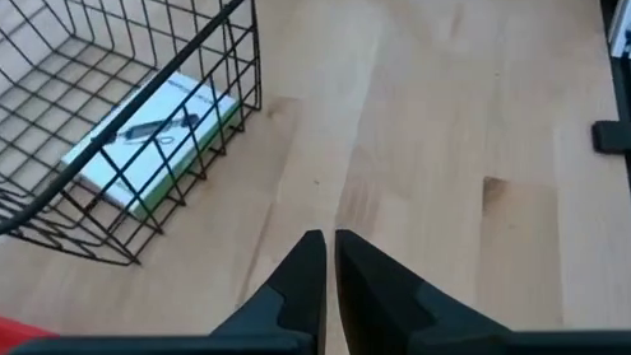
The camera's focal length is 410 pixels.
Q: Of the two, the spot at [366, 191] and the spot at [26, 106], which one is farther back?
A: spot at [26, 106]
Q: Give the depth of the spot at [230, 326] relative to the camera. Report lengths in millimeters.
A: 60
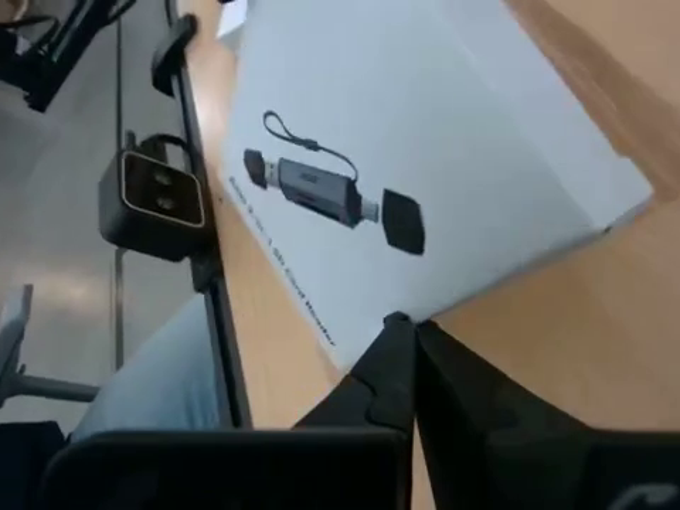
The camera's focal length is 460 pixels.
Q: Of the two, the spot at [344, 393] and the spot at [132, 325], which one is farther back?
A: spot at [132, 325]
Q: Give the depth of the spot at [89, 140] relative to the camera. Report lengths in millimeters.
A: 3123
